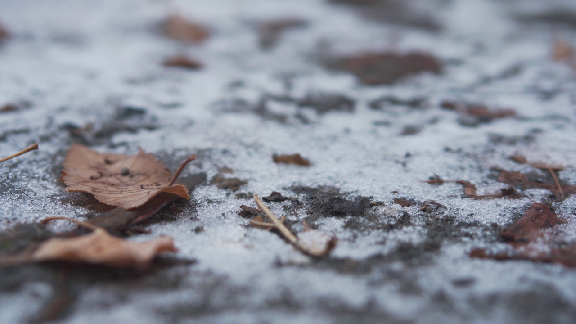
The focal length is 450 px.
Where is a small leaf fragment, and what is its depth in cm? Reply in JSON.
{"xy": [184, 30], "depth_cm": 31.1}
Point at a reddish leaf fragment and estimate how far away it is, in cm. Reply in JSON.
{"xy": [119, 176], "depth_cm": 17.3}
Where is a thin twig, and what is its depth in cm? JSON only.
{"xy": [291, 235], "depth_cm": 14.4}
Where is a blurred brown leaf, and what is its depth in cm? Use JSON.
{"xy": [389, 65], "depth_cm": 28.5}
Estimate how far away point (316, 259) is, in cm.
13.5
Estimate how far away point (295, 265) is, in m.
0.13
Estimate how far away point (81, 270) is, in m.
0.12
